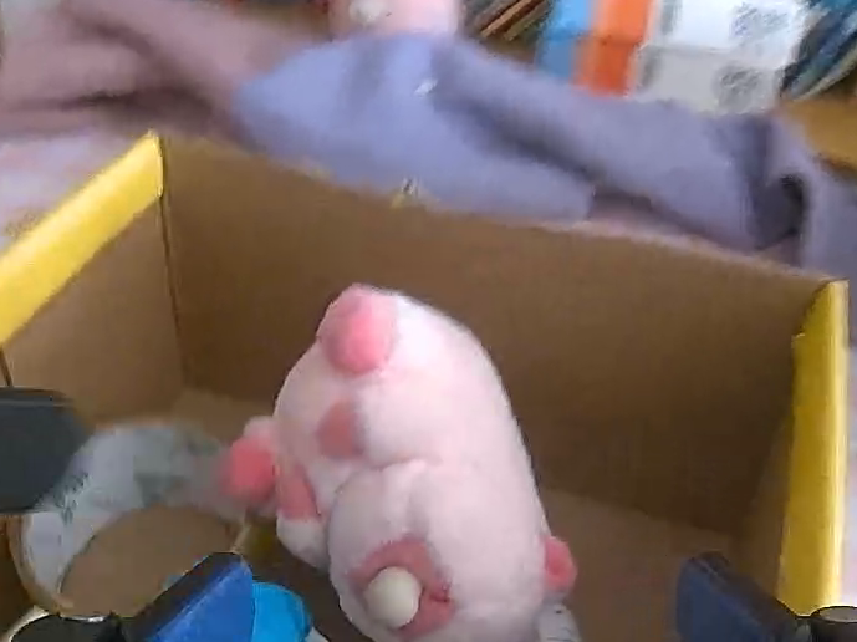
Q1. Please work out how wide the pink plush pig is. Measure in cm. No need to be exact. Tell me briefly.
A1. I'd estimate 7 cm.

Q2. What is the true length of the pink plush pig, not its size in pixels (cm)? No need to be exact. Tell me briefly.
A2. I'd put the pink plush pig at 10 cm.

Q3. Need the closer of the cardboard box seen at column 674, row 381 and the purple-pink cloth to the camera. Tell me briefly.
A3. The cardboard box is closer.

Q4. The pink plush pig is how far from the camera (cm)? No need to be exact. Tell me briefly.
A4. Depth: 24 cm.

